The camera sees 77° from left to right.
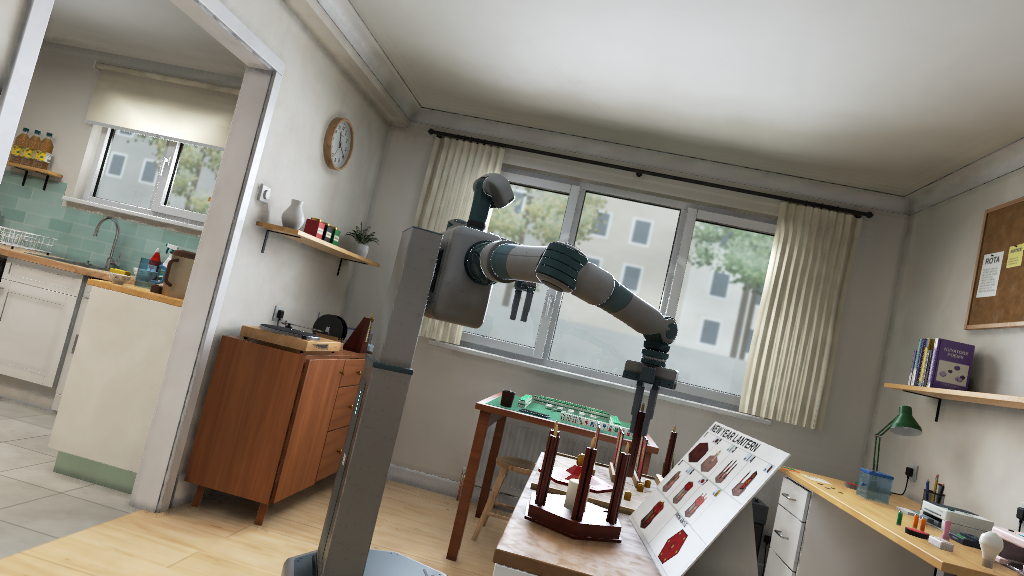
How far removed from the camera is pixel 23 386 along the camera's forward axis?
13.170ft

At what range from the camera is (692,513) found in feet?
3.97

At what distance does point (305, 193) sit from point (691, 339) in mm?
3706

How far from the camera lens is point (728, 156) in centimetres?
393.1

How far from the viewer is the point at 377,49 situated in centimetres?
350.6

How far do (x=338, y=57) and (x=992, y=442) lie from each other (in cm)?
359.4

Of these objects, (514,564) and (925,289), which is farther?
(925,289)

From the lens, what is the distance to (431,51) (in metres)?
3.40

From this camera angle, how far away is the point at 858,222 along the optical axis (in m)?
3.96

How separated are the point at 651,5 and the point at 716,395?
250.3 centimetres

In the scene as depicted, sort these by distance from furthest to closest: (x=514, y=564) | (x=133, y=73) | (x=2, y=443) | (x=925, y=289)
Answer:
(x=133, y=73) > (x=925, y=289) > (x=2, y=443) > (x=514, y=564)

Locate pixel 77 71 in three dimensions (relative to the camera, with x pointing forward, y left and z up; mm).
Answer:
(4785, 3252, 1621)

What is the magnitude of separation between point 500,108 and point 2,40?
2695 mm

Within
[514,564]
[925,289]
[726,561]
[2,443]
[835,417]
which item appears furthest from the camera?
[835,417]

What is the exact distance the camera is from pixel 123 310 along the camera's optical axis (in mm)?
3023

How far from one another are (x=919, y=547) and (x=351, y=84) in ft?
11.31

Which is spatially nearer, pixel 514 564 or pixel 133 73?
pixel 514 564

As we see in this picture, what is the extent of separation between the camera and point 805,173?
3916 millimetres

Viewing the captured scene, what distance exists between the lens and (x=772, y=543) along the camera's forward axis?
3.32 meters

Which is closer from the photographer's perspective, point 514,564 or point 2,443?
point 514,564

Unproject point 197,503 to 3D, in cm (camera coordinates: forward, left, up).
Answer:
(295.0, 145.2, -99.5)

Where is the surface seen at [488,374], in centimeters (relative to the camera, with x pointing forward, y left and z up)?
(419.2, 15.4, -56.7)

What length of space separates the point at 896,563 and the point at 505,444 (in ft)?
7.00
